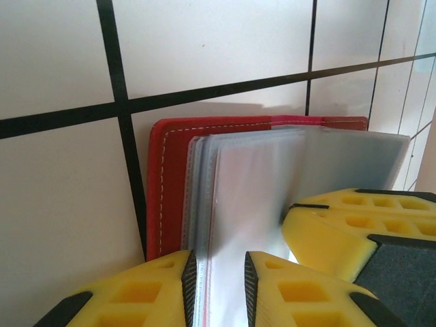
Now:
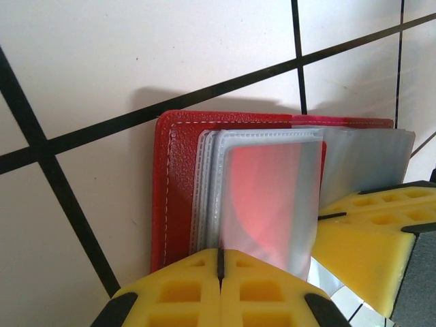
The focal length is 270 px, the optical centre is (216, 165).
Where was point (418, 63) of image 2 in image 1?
[385, 95]
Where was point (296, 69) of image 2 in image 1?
[305, 81]
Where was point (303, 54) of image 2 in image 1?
[312, 70]
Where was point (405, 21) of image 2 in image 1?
[380, 60]
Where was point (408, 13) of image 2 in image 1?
[383, 54]
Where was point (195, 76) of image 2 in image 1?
[240, 71]
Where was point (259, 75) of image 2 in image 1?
[281, 81]
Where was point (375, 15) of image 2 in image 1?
[362, 50]
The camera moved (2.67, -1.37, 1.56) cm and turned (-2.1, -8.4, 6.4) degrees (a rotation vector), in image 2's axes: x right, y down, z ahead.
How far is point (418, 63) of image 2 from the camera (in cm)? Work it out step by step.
Same point in image 1: (385, 95)
Lens distortion: small
Corrected for the turn = (385, 95) rotated by (2.1, 8.4, -6.4) degrees = (438, 53)
Parallax in x = 438 - 418 = 20 px
Pixels from centre = 438 - 216 = 222 px
Depth = (focal length * move right - pixels from centre * move ahead) / parallax = (270 * 2.67 - 222 * 1.56) / 20 = (720.9 - 346.32) / 20 = 374.58 / 20 = 18.7 cm
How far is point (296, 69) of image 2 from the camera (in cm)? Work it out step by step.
Same point in image 1: (305, 81)
Lens distortion: small
Corrected for the turn = (305, 81) rotated by (2.1, 8.4, -6.4) degrees = (341, 52)
Parallax in x = 341 - 296 = 45 px
Pixels from centre = 341 - 216 = 125 px
Depth = (focal length * move right - pixels from centre * move ahead) / parallax = (270 * 2.67 - 125 * 1.56) / 45 = (720.9 - 195) / 45 = 525.9 / 45 = 11.7 cm
